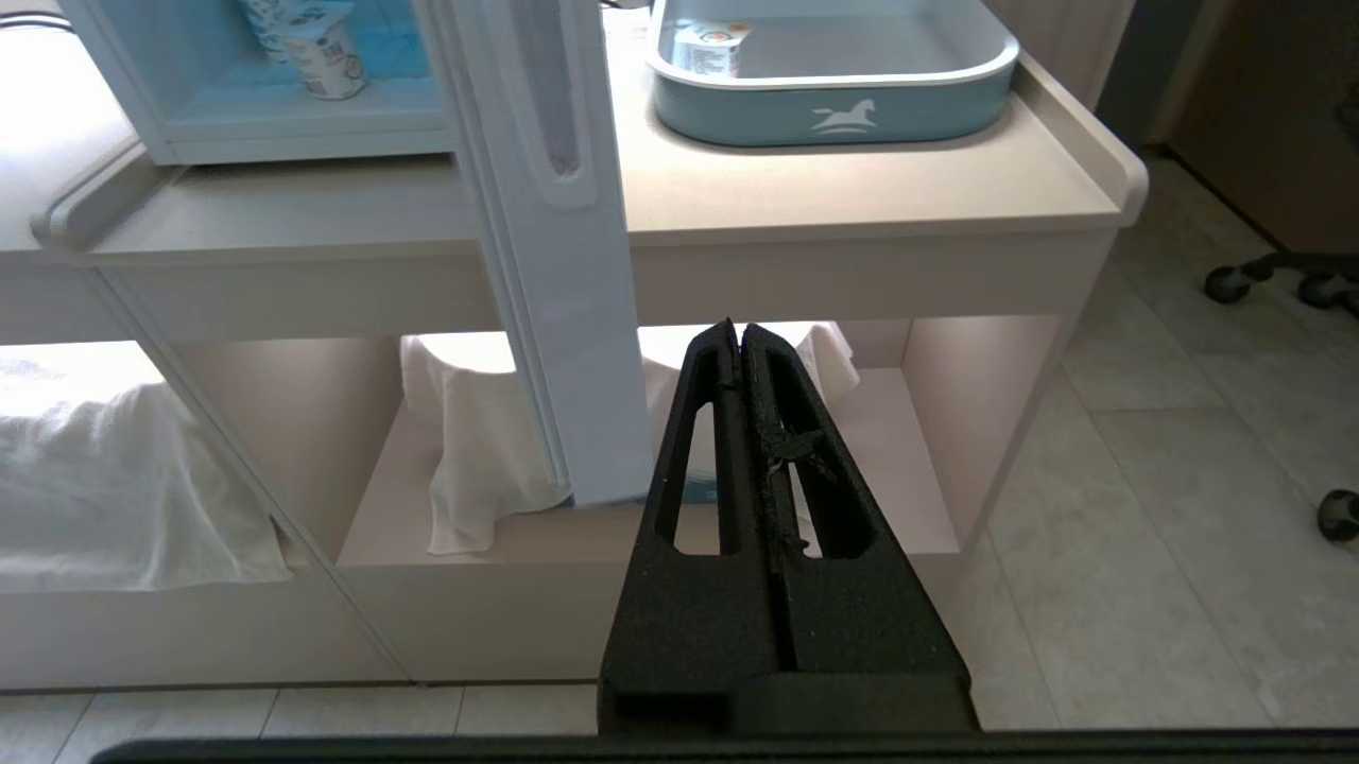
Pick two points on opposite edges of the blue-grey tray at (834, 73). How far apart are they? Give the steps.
Real size ≈ 31.6 cm
Opposite edges: (653, 73), (1013, 73)
Size in pixels = 1013 - 653 = 360 px
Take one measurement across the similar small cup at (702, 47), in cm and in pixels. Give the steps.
Real size ≈ 6.3 cm
Opposite edges: (673, 44), (739, 51)
Size in pixels = √((739 - 673)² + (51 - 44)²) = 66 px
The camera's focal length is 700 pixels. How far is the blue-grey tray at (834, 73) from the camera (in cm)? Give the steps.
Depth = focal length · real size / size in pixels = 700 · 31.6 / 360 = 61.4 cm
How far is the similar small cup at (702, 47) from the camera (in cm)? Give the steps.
Depth = focal length · real size / size in pixels = 700 · 6.3 / 66 = 66.8 cm
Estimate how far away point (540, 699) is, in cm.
113.6
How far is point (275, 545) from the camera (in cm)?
90.8
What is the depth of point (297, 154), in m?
0.611
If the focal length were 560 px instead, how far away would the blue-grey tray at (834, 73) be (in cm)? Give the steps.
Depth = focal length · real size / size in pixels = 560 · 31.6 / 360 = 49.2 cm
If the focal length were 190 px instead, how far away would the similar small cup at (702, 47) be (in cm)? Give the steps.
Depth = focal length · real size / size in pixels = 190 · 6.3 / 66 = 18.1 cm
